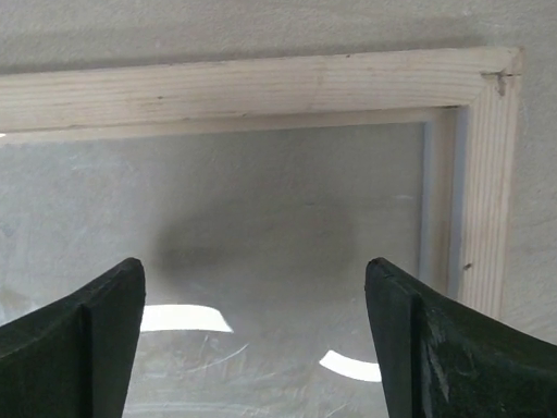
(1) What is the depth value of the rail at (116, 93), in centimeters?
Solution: 14.3 cm
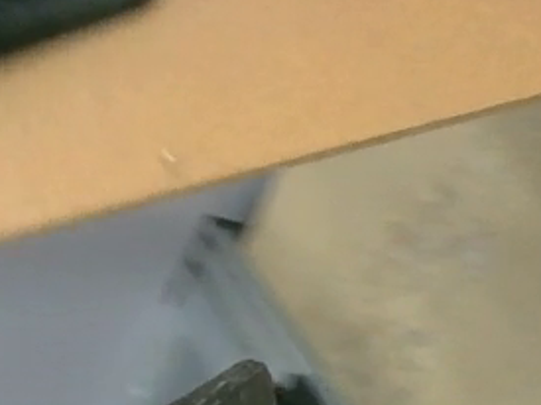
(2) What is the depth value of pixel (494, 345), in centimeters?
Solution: 49.0 cm
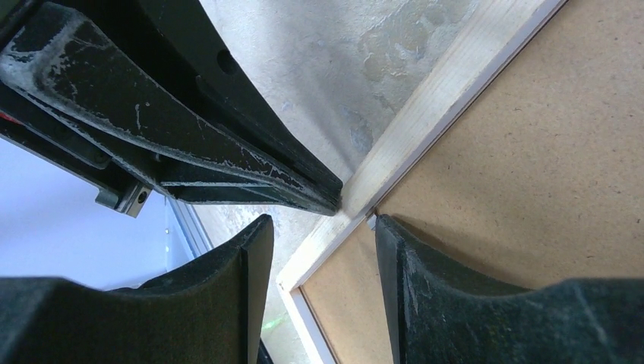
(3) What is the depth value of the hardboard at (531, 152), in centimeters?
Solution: 9.9 cm
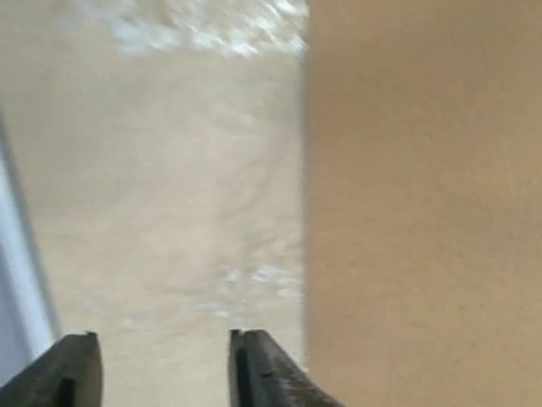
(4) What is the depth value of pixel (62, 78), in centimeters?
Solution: 24.0 cm
